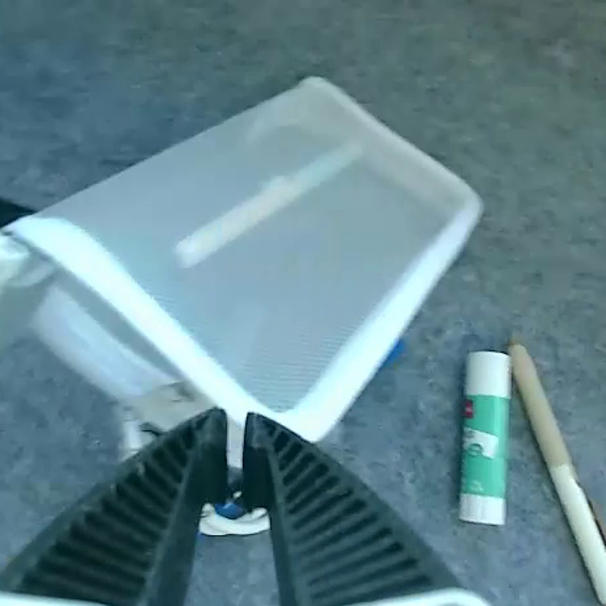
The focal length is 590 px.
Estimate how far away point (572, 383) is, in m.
0.30
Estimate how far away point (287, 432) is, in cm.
11.9
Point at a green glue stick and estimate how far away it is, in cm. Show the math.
Position in the image: (483, 451)
Opposite edges: (481, 522), (488, 352)
Span in the image = sqrt((488 - 481)**2 + (522 - 352)**2) = 170 px
Real span ~ 7.9 cm
Depth = focal length * real span / span in the image = 590 * 7.9 / 170 = 27.4 cm
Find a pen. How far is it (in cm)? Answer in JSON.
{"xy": [590, 541], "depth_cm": 27.4}
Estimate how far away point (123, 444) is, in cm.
29.9
